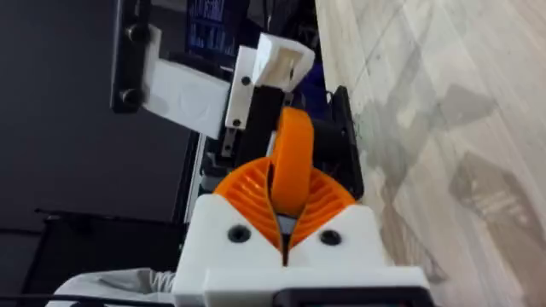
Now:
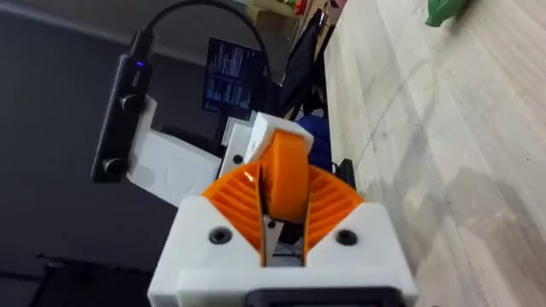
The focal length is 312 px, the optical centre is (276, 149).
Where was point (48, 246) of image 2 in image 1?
[43, 201]
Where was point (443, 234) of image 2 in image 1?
[433, 133]
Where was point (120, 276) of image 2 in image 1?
[120, 225]
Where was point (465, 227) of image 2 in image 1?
[453, 122]
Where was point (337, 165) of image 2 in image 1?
[332, 93]
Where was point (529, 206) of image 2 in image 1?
[510, 93]
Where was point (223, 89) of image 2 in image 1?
[205, 34]
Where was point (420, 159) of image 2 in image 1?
[413, 72]
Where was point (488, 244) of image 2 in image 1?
[473, 132]
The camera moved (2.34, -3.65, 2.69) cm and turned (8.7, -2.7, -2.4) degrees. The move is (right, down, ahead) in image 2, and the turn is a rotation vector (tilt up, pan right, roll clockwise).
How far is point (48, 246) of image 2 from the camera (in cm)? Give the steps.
In image 1: (43, 201)
Lens distortion: small
Corrected for the turn = (43, 201) rotated by (-8.7, 2.7, 2.4) degrees = (55, 239)
Parallax in x = 55 − 48 = 7 px, too small to triangulate
Depth ≈ 188.9 cm
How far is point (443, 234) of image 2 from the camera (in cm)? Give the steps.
In image 1: (433, 133)
Lens distortion: small
Corrected for the turn = (433, 133) rotated by (-8.7, 2.7, 2.4) degrees = (452, 188)
Parallax in y = 188 − 234 = -46 px
Pixels from centre = 188 − 149 = 39 px
Depth = (focal length × move down − pixels from centre × move ahead) ÷ parallax = (312 × (-3.65) − 39 × 2.69) ÷ (-46) = (-1138.8 − 104.91) ÷ (-46) = -1243.71 ÷ (-46) = 27.0 cm
